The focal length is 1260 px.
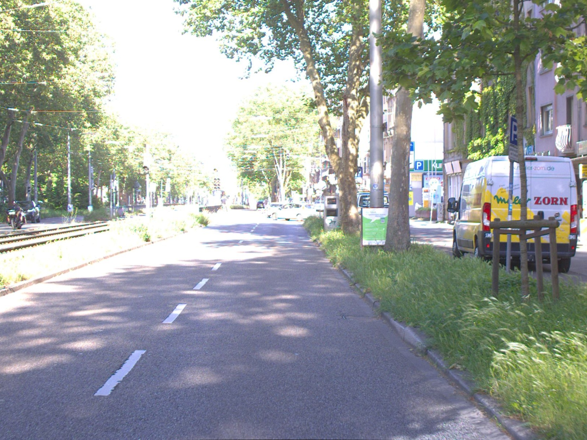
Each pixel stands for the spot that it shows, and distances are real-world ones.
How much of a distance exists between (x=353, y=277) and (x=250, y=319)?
30.0 ft

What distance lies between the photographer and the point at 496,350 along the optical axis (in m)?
9.66

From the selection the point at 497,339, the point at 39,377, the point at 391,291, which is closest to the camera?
the point at 497,339

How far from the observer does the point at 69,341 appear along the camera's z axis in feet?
43.4

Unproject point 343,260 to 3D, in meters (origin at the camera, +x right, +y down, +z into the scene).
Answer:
(1.23, 0.98, 30.69)

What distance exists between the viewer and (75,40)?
71.7 m

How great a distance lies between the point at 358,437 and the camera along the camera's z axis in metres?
8.07

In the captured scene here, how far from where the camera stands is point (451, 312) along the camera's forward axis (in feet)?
40.4

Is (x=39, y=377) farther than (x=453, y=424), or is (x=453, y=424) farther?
(x=39, y=377)

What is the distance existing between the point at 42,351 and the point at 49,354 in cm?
34

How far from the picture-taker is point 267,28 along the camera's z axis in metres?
41.3

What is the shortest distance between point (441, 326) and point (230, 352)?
2.09 metres

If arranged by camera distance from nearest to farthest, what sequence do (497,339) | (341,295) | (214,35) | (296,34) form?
(497,339) → (341,295) → (214,35) → (296,34)

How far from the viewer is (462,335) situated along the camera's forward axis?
11.6 m

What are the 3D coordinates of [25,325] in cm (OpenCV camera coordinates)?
(-319, 124, 1492)

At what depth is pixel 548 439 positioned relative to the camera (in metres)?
7.75

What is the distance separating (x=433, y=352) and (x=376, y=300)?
276 inches

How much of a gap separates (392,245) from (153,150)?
27.1m

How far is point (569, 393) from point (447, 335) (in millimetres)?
3885

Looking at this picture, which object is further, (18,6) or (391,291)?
(18,6)

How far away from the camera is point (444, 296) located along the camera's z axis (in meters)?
14.5

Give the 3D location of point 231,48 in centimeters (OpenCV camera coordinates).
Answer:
(-242, -668, 4935)

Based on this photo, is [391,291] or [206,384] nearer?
[206,384]
